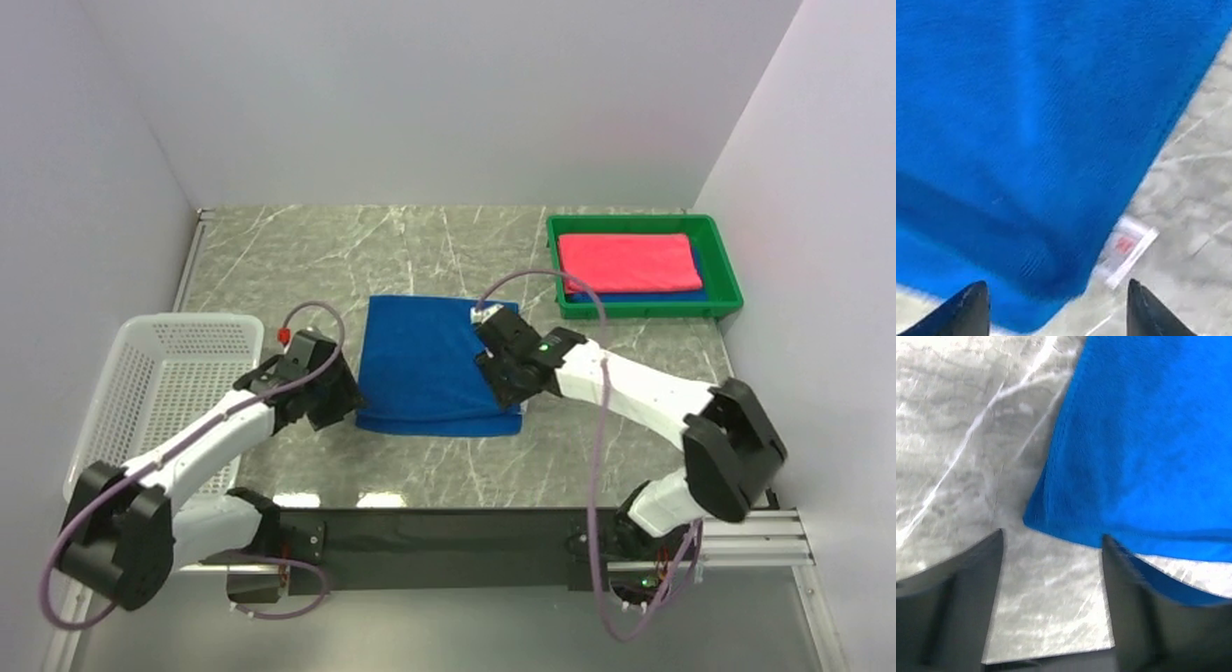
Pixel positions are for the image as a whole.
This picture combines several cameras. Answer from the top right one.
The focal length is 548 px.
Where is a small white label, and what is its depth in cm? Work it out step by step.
Location: (1126, 250)
Edge pixels: (1103, 280), (1140, 223)
Size in the image = sqrt((1140 - 1103)^2 + (280 - 223)^2) = 68 px
Real size: about 2.8 cm
Depth = focal length * real size / size in the image = 548 * 2.8 / 68 = 22.6 cm
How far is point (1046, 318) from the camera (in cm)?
22.2
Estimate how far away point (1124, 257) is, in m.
0.215
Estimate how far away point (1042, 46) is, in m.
0.174
